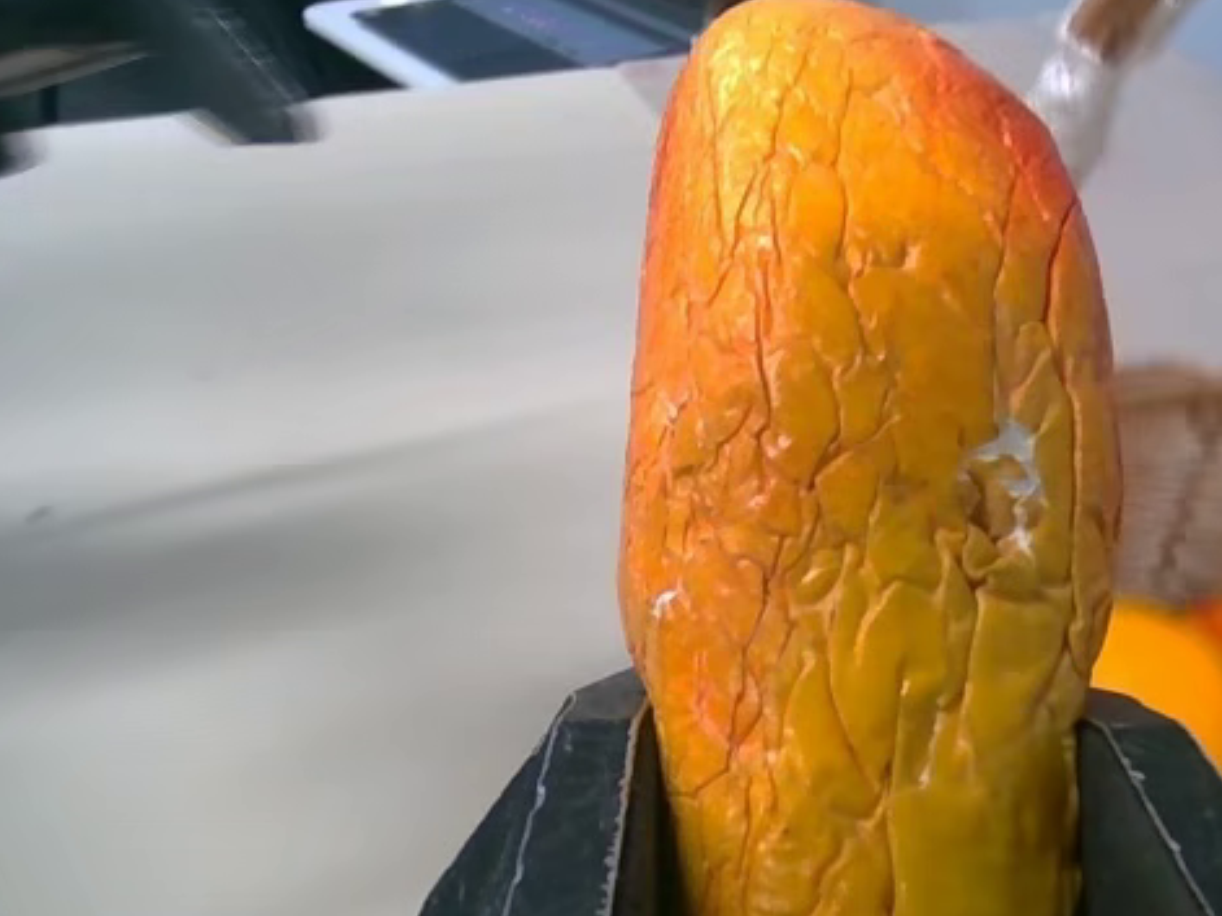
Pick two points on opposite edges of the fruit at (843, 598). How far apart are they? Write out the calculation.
Actual size ≈ 3.7 cm
Edge pixels: (621, 584), (1107, 615)
Apparent size = √((1107 − 621)² + (615 − 584)²) = 487 px
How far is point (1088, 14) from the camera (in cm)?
17.8
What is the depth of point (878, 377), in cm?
7.2
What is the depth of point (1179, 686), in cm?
21.9
